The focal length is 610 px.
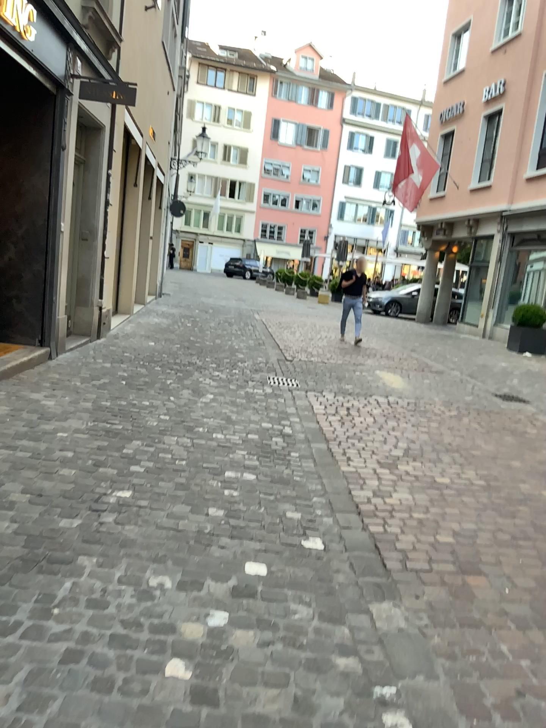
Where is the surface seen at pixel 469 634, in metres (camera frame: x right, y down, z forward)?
(0.74, 1.05, 2.29)

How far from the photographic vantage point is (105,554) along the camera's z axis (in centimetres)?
252

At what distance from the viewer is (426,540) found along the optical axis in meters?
3.12

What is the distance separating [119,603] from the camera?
2.19 meters

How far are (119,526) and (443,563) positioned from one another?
1.53m

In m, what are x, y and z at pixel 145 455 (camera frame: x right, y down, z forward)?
(-0.80, 0.62, 3.80)

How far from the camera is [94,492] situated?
3125 millimetres

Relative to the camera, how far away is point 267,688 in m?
1.89

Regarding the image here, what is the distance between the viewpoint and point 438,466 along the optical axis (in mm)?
4332

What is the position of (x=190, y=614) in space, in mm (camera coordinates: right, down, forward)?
(-295, 937, 2197)

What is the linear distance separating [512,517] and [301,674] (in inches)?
73.1

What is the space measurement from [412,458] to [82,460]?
7.79 ft

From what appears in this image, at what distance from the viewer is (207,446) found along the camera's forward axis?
4.18 meters

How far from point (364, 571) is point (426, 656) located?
642 mm

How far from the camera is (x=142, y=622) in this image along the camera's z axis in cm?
210

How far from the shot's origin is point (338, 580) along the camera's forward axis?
2643 millimetres

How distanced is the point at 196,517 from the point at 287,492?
74cm
